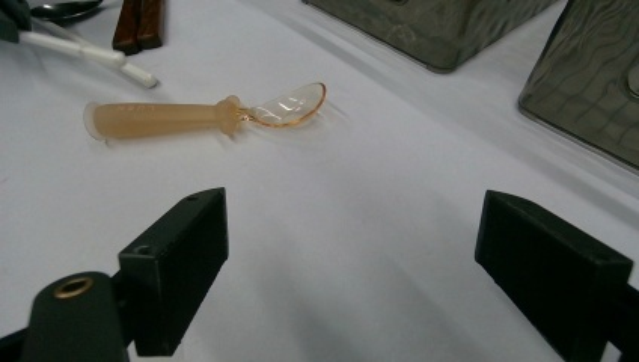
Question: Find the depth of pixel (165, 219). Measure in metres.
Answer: 0.074 m

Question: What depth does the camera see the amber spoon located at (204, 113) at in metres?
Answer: 0.178 m

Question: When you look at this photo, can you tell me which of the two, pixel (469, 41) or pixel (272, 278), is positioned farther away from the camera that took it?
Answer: pixel (469, 41)

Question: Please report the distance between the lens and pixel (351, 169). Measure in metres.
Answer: 0.161 m

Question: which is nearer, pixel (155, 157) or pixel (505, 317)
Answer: pixel (505, 317)

